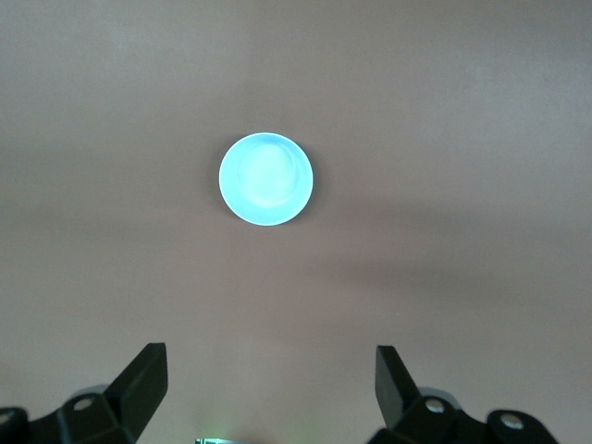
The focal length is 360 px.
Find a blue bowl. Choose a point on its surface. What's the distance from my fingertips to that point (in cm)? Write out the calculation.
Where the fingertips would meet: at (274, 353), depth ≈ 16.4 cm
Blue bowl: at (265, 171), depth ≈ 49.3 cm
Forward = object depth − fingertip depth = 49.3 − 16.4 = 32.9 cm
Right of the fingertips ≈ -3.4 cm
Down from the fingertips ≈ -13.1 cm
Straight-line distance = √(forward² + right² + down²) = √(32.9² + (-3.4)² + (-13.1)²) = 35.6 cm
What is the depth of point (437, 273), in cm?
54.4
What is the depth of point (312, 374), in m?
0.596
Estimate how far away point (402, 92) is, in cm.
46.6
